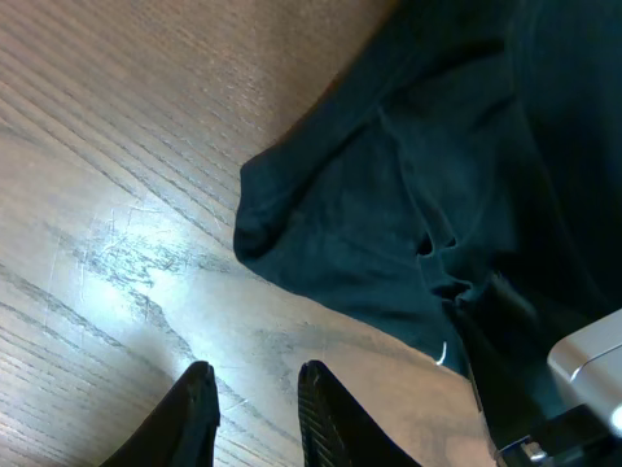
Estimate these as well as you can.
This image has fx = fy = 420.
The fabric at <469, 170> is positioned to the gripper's right.
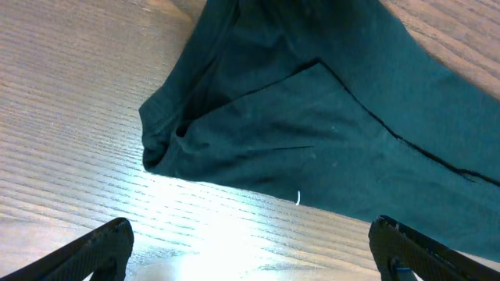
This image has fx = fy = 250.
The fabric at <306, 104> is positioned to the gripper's right.
